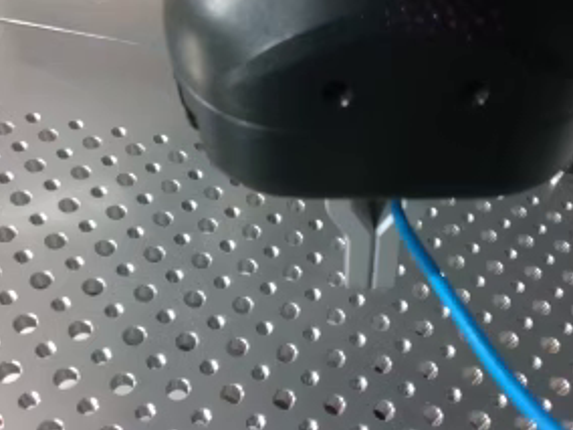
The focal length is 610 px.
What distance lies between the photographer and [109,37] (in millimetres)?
356

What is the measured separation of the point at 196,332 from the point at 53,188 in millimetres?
99

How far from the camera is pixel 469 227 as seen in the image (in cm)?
30.8

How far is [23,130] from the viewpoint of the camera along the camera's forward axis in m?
0.30

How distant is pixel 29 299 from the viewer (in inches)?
9.67

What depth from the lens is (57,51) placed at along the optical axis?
1.119 feet

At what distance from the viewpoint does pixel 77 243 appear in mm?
265

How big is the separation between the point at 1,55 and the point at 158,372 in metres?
0.20

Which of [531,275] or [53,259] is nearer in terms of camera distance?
[53,259]

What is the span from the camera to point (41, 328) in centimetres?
23.9

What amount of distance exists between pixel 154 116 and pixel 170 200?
5.8 centimetres

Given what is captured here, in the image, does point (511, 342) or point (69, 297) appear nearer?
point (69, 297)

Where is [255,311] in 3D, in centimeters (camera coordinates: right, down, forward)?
(-1.3, 4.1, 25.7)

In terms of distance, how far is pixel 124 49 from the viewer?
0.35m

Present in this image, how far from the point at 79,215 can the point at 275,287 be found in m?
0.09

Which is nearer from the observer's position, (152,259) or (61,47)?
(152,259)

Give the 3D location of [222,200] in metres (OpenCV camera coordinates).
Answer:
(-0.030, -0.007, 0.293)

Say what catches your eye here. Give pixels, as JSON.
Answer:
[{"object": "blue cable", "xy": [454, 315]}]
